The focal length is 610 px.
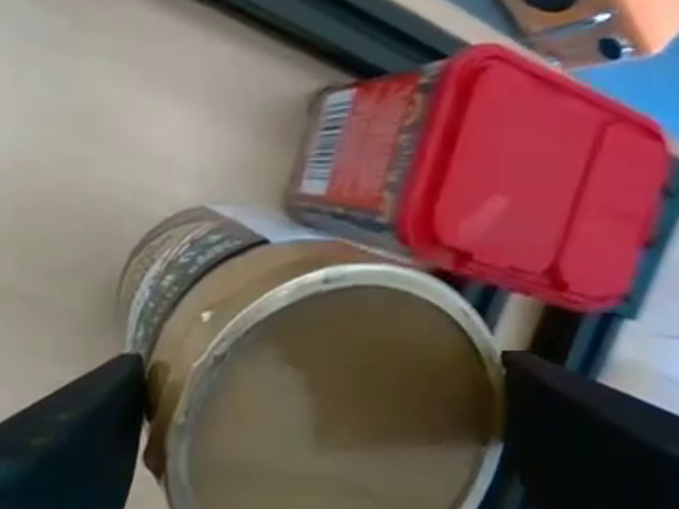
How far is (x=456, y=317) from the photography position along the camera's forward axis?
0.102 m

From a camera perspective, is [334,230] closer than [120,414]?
No

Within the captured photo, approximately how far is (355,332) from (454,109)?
0.066 m

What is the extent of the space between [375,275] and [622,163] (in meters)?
0.090

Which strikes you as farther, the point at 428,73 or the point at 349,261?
the point at 428,73

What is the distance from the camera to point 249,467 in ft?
0.313

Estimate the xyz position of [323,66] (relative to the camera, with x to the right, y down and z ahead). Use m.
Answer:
(-0.006, -0.062, 0.204)

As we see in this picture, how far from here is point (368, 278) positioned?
0.095m

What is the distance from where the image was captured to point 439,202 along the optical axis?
5.51 inches

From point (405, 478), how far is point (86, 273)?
0.401 feet

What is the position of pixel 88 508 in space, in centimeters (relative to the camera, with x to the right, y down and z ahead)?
(-3.3, 3.3, 7.5)

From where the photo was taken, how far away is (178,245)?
0.459 ft

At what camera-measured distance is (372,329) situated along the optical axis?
10.0cm

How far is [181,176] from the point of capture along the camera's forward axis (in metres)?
0.190

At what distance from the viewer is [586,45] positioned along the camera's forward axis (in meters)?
1.126

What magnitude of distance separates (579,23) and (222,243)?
1131 millimetres

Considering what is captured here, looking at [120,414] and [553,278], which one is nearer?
[120,414]

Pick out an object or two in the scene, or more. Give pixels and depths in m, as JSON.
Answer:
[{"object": "red-capped jar", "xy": [485, 161], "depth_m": 0.143}, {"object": "tan-lidded jar", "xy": [318, 422], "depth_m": 0.100}]
